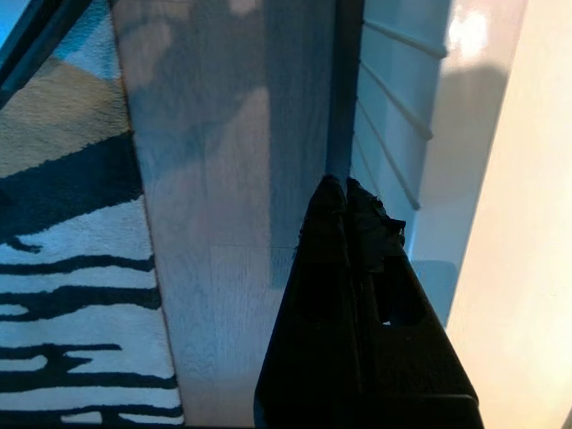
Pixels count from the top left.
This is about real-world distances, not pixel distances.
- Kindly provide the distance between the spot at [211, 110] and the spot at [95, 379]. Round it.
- 53 cm.
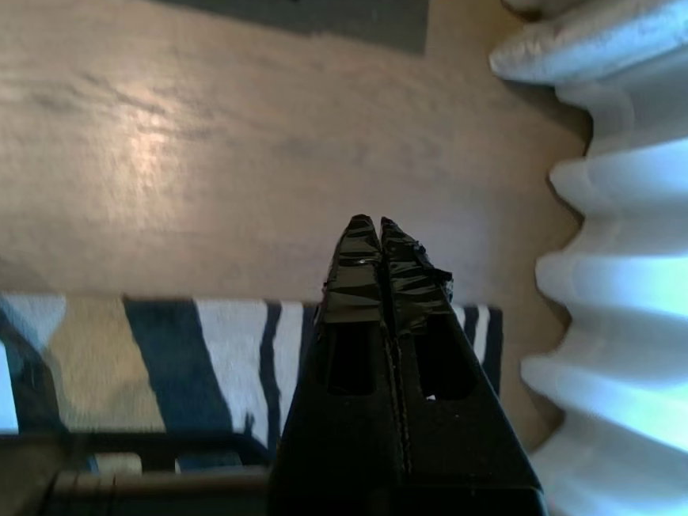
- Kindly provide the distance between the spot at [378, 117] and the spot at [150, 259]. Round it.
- 39 cm.
